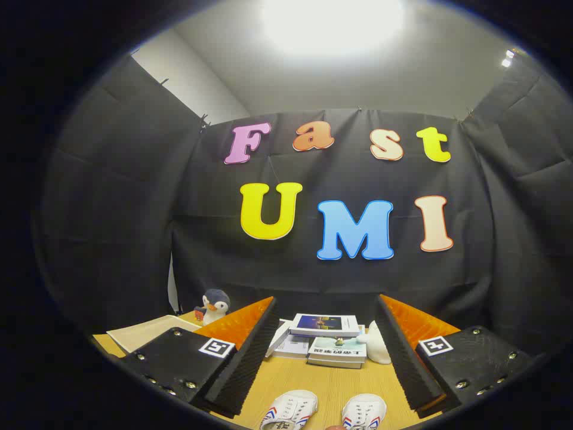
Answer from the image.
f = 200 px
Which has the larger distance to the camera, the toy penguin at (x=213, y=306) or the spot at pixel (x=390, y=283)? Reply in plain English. As for the toy penguin at (x=213, y=306) and the spot at pixel (x=390, y=283), the farther away is the spot at pixel (x=390, y=283).
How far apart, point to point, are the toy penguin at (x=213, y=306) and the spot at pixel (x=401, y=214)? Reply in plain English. In the real scene, the toy penguin at (x=213, y=306) and the spot at pixel (x=401, y=214) are separated by 92.9 cm, point to point.
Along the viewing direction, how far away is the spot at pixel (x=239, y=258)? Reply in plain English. In camera coordinates, the spot at pixel (x=239, y=258) has a depth of 100.3 cm.
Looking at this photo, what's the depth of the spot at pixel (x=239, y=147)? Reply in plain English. The distance between the camera and the spot at pixel (x=239, y=147) comes out to 115.0 cm.
